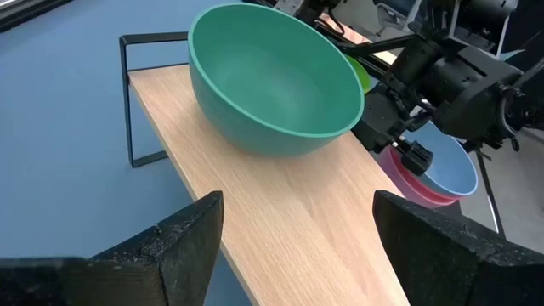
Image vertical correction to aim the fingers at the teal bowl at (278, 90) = Up.
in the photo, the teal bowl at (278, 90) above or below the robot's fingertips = Above.
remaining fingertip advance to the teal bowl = 20 centimeters.
